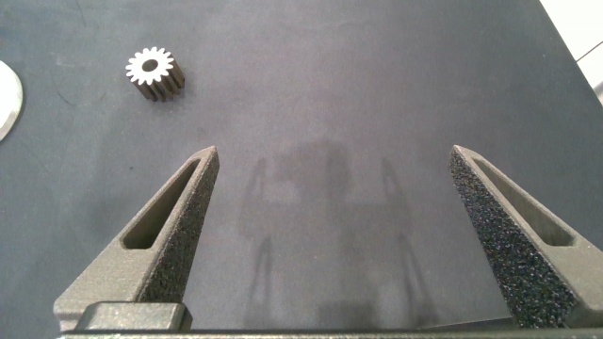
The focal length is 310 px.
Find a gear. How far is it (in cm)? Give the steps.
Location: (155, 75)
Opposite edges: (136, 86), (175, 61)
Size in the image = sqrt((175 - 136)^2 + (86 - 61)^2) = 46 px
Real size: about 4.0 cm
Distance = focal length * real size / size in the image = 310 * 4.0 / 46 = 27.0 cm
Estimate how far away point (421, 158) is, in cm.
25.3
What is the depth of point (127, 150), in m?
0.27
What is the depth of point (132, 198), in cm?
24.8
